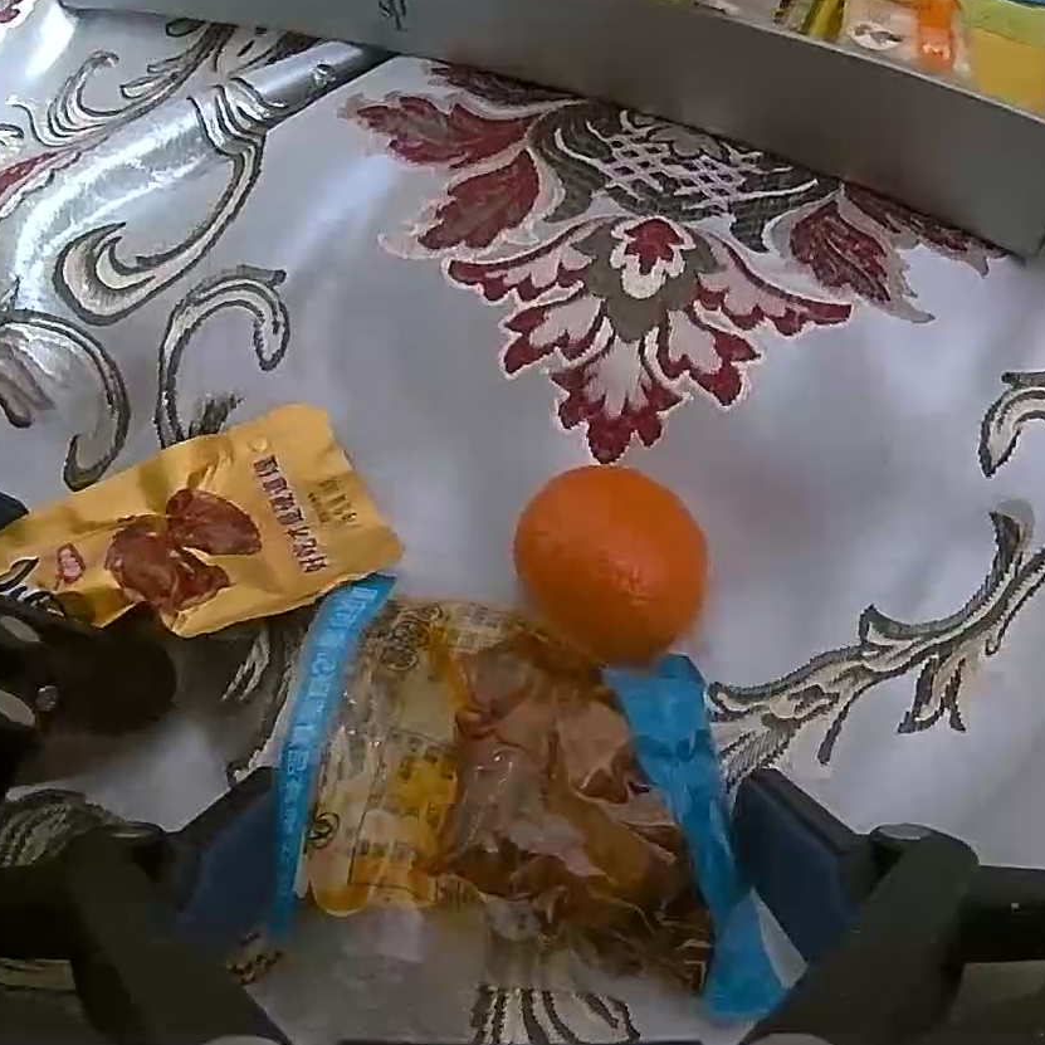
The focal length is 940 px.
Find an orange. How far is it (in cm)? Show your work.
Location: (610, 562)
Opposite edges: (552, 480), (672, 646)
Size in pixels = sqrt((672 - 552)^2 + (646 - 480)^2) = 205 px
Actual size: about 4.0 cm
Depth = focal length * actual size / size in pixels = 940 * 4.0 / 205 = 18.3 cm
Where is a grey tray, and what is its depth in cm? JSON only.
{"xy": [634, 34], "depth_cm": 20.2}
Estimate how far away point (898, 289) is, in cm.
18.8
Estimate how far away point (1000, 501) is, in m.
0.17
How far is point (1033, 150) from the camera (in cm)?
17.3
